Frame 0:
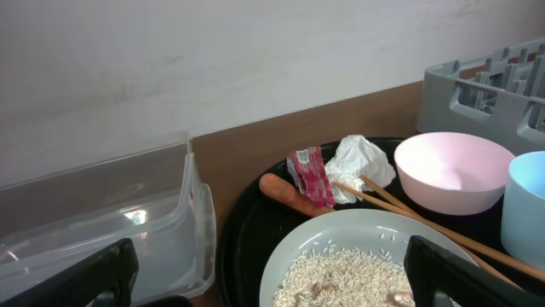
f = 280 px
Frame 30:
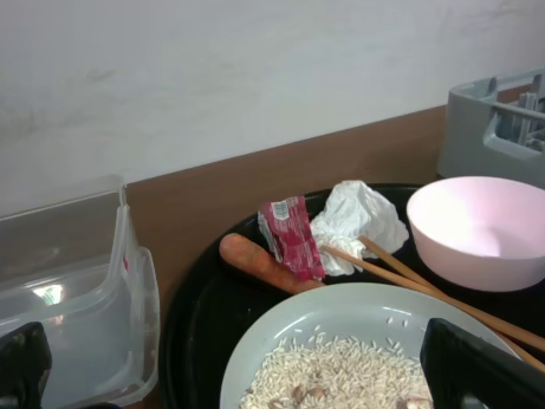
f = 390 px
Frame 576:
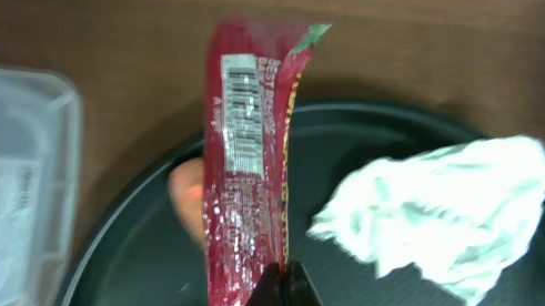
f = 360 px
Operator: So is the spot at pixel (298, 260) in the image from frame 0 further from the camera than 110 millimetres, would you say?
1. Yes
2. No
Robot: 1
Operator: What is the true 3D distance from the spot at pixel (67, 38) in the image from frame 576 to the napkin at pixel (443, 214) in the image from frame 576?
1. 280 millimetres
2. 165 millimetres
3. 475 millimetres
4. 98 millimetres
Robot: 1
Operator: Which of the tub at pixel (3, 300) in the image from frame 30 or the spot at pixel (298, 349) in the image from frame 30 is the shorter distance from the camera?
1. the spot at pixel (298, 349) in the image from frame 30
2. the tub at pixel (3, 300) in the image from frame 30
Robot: 1
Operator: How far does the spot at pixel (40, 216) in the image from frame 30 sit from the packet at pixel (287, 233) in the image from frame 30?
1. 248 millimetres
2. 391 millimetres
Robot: 1
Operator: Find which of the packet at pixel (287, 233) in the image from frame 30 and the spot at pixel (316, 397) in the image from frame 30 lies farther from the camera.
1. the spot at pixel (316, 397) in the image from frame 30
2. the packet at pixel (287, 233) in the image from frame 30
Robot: 2
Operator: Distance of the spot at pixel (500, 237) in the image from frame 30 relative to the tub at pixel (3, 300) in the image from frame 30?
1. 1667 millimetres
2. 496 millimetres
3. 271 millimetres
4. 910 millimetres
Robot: 2
